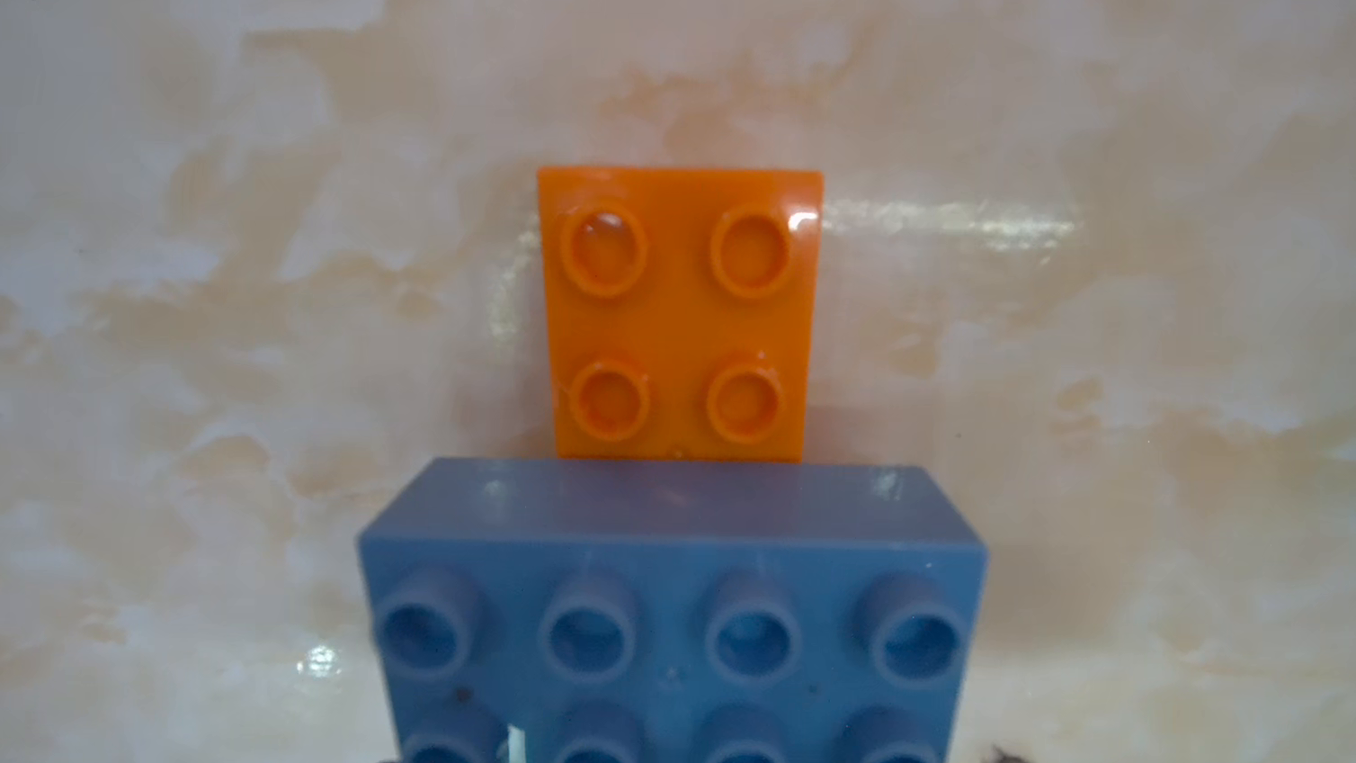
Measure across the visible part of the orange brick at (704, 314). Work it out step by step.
Physical span ≈ 3.3 cm
Endpoints: (546, 311), (813, 317)
Span in the image = √((813 − 546)² + (317 − 311)²) = 267 px
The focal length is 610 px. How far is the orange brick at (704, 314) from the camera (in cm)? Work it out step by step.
Depth = focal length × physical span ÷ span in the image = 610 × 3.3 ÷ 267 = 7.5 cm
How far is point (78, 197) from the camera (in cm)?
8.6
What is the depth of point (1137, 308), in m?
0.090
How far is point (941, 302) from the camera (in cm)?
9.0
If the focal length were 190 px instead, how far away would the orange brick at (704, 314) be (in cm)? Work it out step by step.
Depth = focal length × physical span ÷ span in the image = 190 × 3.3 ÷ 267 = 2.3 cm
